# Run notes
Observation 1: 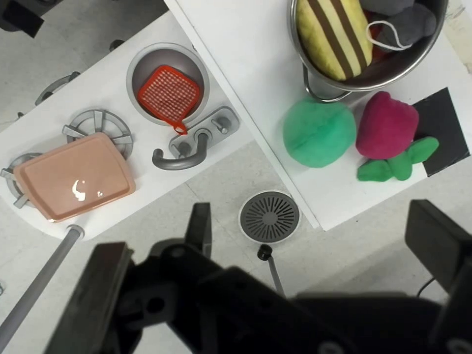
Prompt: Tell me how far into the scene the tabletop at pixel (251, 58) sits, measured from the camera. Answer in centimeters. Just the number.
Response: 34.1

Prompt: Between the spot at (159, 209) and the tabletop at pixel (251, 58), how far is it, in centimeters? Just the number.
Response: 107.0

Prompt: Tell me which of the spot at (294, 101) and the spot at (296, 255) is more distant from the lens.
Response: spot at (296, 255)

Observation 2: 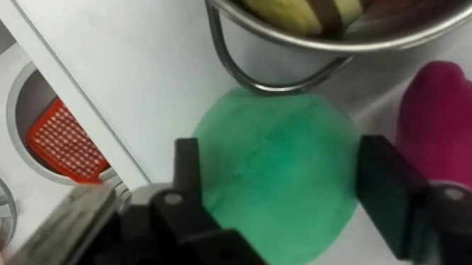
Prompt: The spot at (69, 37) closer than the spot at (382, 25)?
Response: no

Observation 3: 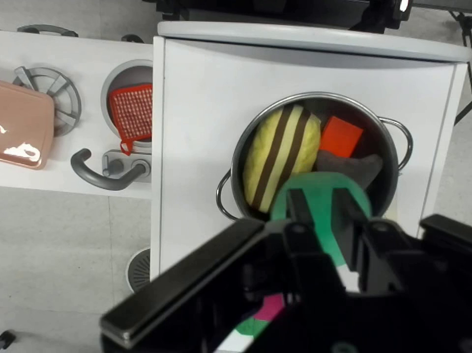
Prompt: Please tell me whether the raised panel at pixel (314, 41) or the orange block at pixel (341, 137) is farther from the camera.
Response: orange block

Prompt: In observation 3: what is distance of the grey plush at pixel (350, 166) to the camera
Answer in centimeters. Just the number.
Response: 26.5

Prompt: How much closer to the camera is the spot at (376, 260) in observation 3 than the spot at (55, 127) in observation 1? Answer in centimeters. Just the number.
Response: 62.9

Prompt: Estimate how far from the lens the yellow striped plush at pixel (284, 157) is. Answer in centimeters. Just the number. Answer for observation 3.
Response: 26.7

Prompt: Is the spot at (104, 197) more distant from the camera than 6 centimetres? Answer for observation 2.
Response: yes

